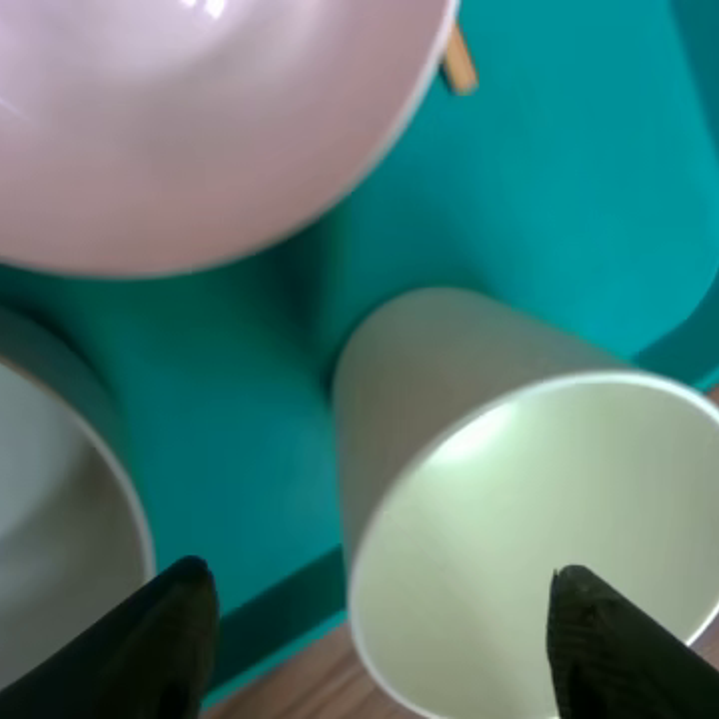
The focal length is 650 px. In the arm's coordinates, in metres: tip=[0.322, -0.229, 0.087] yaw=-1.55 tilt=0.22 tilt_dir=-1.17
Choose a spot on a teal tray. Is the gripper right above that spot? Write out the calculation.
Teal tray: pixel (594, 190)
Where the gripper would land: (366, 546)
Gap right in the image ≈ 0.077 m
Gap up in the image ≈ 0.045 m
Image right, in the arm's axes = (cos(yaw), sin(yaw)) = (cos(-1.55), sin(-1.55)) = (0.021, -1.000)
Image up, in the arm's axes = (-sin(yaw), cos(yaw)) = (1.000, 0.021)
Move = gap right × image right + gap up × image up = 0.077 × (0.021, -1.000) + 0.045 × (1.000, 0.021) = (0.047, -0.076) m
Target = tip + move = (0.322, -0.229) + (0.047, -0.076) = (0.369, -0.305) m
Distance to move = √(0.047² + (-0.076)²) = 0.089 m
Lined up (within 0.02 m)? 0.089 ≥ 0.02, so no
